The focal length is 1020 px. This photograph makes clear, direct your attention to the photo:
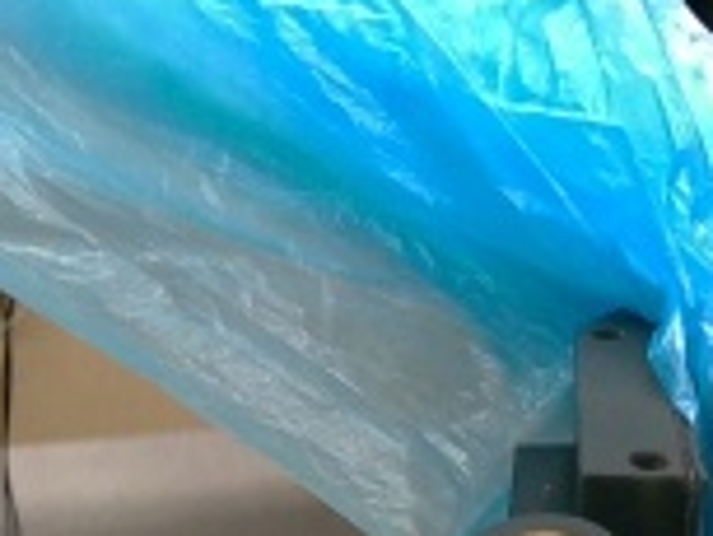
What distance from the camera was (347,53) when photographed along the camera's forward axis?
12.3 centimetres

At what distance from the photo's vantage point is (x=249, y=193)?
0.140 meters

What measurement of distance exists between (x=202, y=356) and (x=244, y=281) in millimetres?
12

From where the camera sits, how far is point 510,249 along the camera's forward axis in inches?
4.76

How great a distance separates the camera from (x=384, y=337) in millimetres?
136

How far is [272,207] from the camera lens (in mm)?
139

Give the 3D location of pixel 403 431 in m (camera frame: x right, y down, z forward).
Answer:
(0.007, 0.022, 0.135)

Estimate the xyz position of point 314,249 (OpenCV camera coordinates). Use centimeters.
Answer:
(-0.5, -0.2, 13.8)

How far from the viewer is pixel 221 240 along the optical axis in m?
0.142

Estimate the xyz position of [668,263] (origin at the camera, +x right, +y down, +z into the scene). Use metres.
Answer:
(0.035, -0.001, 0.109)

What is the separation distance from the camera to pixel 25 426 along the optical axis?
1629mm

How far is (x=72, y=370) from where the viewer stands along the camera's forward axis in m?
1.639

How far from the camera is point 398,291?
0.135 m

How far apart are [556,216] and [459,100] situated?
0.057 feet
